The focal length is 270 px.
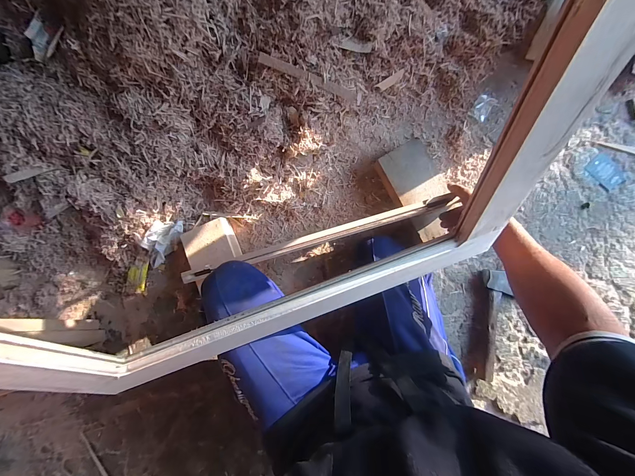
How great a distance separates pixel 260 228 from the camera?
28.88 inches

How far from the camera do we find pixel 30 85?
61.1cm

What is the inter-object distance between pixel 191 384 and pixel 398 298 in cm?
61.9

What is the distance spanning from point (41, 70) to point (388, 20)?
791 millimetres

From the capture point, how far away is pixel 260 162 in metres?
0.69

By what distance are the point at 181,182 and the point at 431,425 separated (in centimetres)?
73.2

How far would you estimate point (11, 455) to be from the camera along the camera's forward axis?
2.509ft

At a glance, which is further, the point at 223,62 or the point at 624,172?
the point at 624,172

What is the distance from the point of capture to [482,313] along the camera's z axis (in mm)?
675

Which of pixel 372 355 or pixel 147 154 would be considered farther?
pixel 147 154

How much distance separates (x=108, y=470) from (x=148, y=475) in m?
0.12

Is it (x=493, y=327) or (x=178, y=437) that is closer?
(x=493, y=327)

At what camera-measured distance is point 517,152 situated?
252 millimetres

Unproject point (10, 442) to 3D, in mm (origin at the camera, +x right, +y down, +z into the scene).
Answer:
(-872, 580, 761)

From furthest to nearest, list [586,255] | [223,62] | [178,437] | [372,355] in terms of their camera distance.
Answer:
1. [178,437]
2. [586,255]
3. [223,62]
4. [372,355]

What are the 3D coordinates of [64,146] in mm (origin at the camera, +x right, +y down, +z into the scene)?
(-604, -218, 641)

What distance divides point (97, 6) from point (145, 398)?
927 millimetres

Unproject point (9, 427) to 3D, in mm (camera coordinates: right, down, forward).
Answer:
(-892, 550, 777)

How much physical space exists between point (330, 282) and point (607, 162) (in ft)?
2.66

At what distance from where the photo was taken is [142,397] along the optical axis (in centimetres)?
75.2

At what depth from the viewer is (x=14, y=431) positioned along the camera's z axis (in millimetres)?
756

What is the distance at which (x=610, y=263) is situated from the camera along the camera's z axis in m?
0.67

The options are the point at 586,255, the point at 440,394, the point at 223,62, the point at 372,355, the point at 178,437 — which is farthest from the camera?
the point at 178,437
